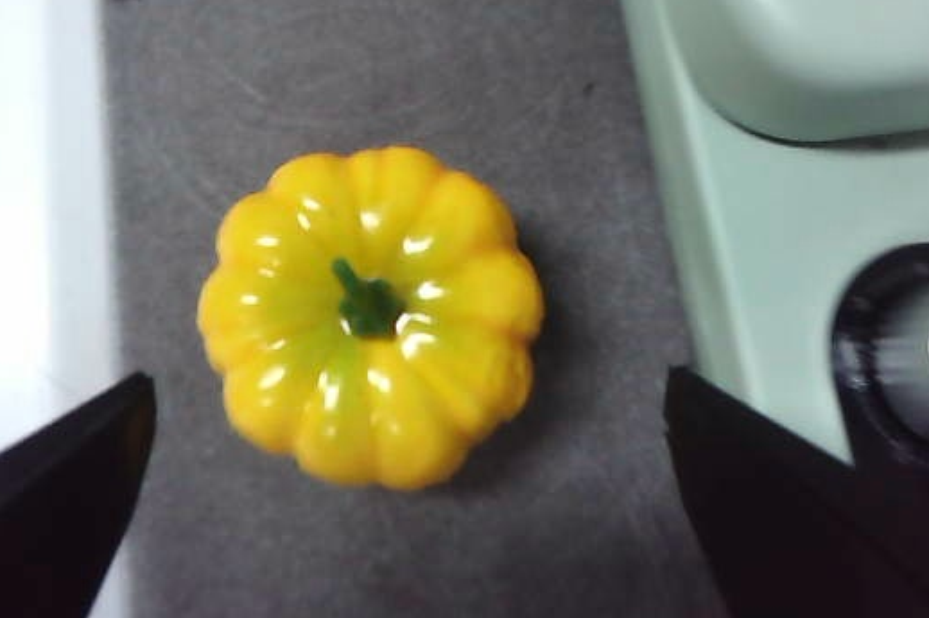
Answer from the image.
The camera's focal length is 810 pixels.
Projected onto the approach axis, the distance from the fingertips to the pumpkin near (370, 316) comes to 4.3 cm.
